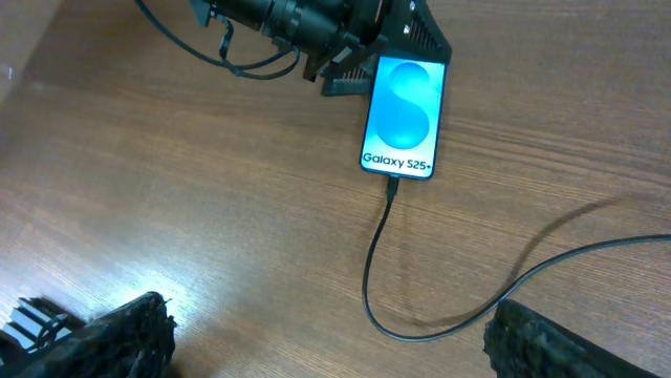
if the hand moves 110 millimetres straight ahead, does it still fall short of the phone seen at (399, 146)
yes
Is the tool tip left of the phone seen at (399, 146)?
yes
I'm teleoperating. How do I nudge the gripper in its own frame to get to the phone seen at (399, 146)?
right by 69 millimetres; down by 37 millimetres; forward by 271 millimetres
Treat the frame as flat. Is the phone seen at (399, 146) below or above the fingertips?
above
